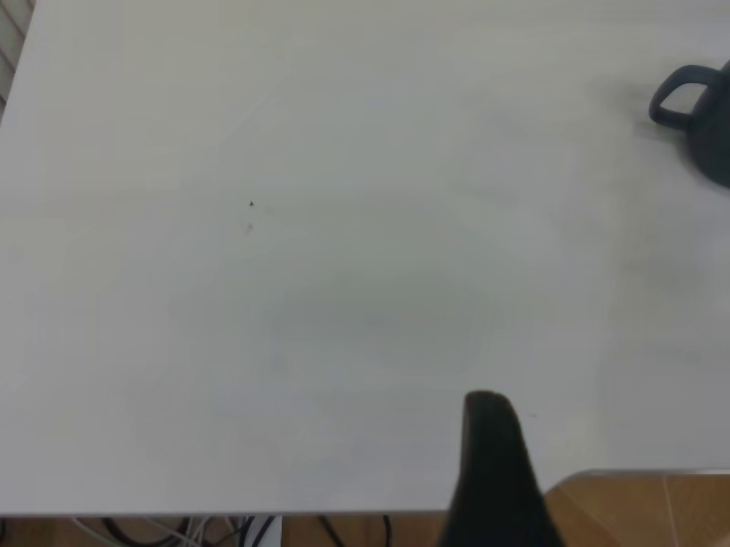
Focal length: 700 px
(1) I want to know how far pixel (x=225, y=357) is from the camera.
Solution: 49.8 cm
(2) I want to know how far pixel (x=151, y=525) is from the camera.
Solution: 123.2 cm
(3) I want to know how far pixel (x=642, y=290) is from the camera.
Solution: 51.3 cm
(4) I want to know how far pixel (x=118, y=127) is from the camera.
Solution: 58.7 cm
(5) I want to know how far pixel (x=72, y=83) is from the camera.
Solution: 60.7 cm
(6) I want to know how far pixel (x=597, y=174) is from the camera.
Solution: 55.7 cm
